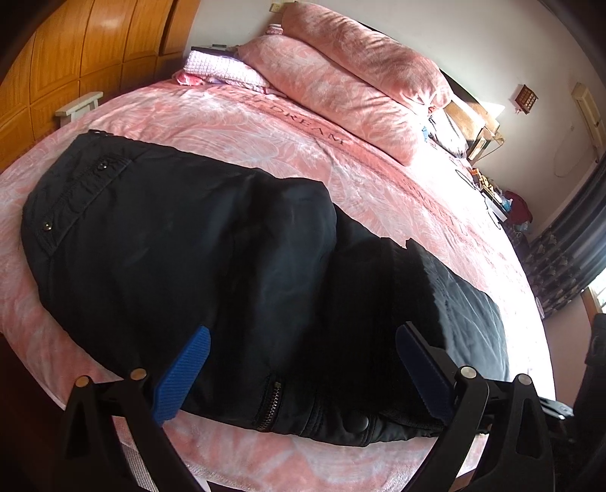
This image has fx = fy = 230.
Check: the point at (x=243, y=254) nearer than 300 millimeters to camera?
yep
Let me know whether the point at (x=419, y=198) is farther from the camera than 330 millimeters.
yep
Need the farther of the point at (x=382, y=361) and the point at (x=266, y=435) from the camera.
the point at (x=382, y=361)
